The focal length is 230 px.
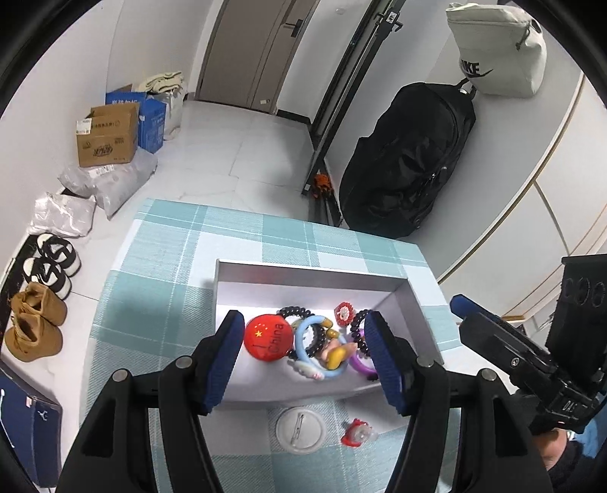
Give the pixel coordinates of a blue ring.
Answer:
(303, 341)

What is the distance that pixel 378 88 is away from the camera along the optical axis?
825mm

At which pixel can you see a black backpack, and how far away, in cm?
[410,159], 41.6 cm

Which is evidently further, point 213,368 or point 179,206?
point 179,206

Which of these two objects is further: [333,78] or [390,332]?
[333,78]

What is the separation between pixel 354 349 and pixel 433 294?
0.199 metres

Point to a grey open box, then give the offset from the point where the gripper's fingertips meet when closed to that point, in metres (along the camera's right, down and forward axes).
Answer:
(311, 274), offset (0.007, -0.022, 0.057)

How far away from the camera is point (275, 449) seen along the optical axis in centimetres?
13.1

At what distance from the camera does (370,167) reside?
1.709 feet

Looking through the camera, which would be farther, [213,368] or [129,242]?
[129,242]

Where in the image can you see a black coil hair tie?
(357, 335)

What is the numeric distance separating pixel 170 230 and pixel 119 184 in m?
0.724

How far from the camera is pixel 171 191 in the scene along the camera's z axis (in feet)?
2.846

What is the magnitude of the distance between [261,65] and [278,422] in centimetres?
246.4

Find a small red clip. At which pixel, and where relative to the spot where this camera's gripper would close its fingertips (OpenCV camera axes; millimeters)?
[356, 435], offset (43, 108, 14)

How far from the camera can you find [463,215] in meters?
0.422

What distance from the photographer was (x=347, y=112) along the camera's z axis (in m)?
1.115

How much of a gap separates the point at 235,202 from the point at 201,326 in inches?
33.87

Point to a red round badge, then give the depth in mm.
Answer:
[268,337], 185 mm

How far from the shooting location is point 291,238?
294 millimetres

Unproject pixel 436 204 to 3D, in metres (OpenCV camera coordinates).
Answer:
(0.331, -0.136, 0.504)

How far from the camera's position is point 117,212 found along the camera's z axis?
686 millimetres

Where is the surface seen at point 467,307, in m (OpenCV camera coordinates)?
(0.141, 0.042, 0.161)
